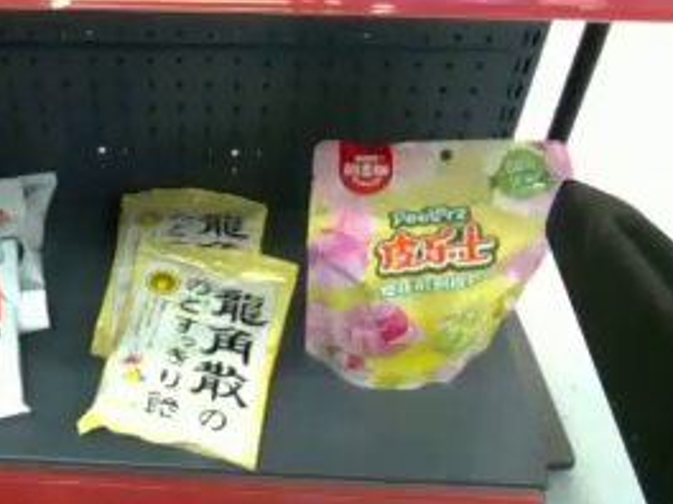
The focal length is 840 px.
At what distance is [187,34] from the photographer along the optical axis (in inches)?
25.76

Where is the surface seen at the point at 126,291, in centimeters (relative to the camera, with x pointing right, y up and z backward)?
(-16.9, -3.3, -65.8)

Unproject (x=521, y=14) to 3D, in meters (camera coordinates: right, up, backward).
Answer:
(0.064, 0.085, -0.317)

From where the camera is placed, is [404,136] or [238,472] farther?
[404,136]

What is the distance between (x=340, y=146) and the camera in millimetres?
540

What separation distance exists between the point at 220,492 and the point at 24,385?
0.167 metres

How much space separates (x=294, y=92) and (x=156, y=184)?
6.24 inches

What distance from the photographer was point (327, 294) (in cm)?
59.8

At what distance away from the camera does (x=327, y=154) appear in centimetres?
53.8

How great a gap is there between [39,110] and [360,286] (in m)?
0.323

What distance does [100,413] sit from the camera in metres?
0.581

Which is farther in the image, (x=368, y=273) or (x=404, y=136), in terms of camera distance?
(x=404, y=136)

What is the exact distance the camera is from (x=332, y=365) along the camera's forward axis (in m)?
0.658

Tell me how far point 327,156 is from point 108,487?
0.905ft

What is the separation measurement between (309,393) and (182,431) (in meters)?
0.108

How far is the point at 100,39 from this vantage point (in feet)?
2.120

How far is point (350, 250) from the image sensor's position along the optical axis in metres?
0.571

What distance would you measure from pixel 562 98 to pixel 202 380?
0.563 meters

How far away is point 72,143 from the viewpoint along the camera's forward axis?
0.718 meters

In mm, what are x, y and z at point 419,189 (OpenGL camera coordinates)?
(50, 39, -554)
